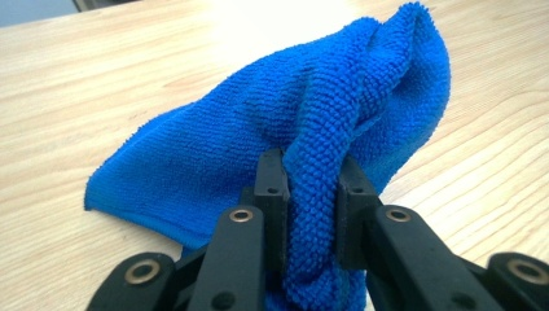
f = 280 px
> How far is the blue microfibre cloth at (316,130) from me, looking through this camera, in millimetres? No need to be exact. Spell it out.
eighty-six millimetres
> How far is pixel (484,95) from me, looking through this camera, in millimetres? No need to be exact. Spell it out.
two hundred thirty-six millimetres
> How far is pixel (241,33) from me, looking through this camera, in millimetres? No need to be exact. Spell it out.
two hundred ninety-six millimetres
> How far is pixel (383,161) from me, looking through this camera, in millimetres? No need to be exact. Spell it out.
one hundred thirteen millimetres
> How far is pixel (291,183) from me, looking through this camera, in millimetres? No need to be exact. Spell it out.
eighty-seven millimetres
